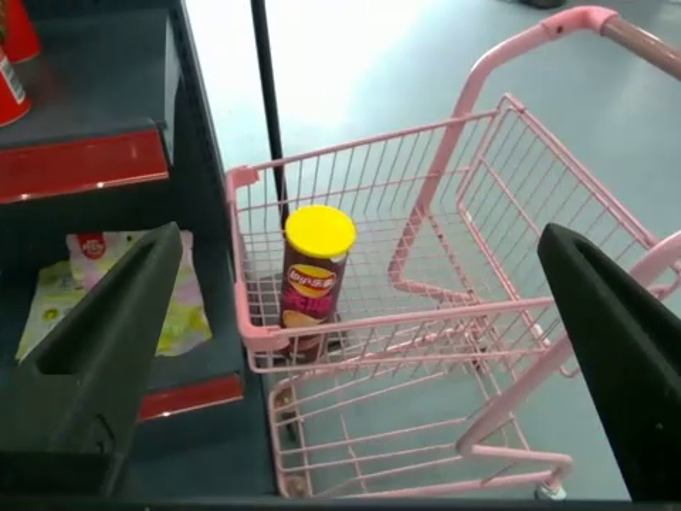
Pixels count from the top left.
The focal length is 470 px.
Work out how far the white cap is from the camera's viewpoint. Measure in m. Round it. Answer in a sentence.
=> I can't spot any white cap.
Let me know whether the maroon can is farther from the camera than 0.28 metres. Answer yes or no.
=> yes
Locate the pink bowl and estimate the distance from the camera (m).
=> The camera can't see the pink bowl from here.
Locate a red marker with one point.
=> I'd need a view that shows the red marker, and this one doesn't.
